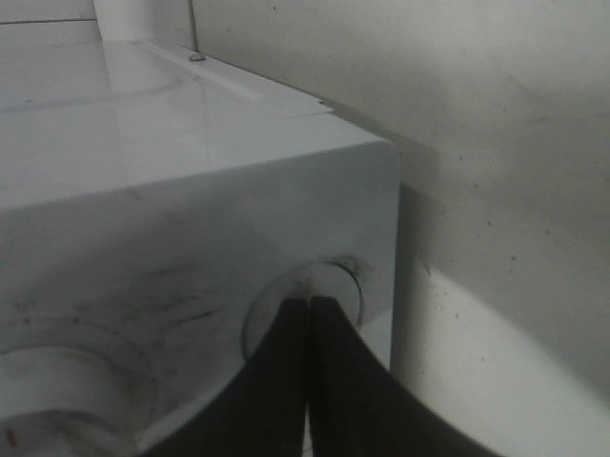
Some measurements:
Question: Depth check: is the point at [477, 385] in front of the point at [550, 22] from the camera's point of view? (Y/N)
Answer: N

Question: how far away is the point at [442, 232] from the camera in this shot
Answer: 13.7 centimetres or so.

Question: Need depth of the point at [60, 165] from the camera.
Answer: Maybe 9.9 centimetres.

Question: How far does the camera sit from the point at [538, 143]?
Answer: Depth: 10.3 centimetres.

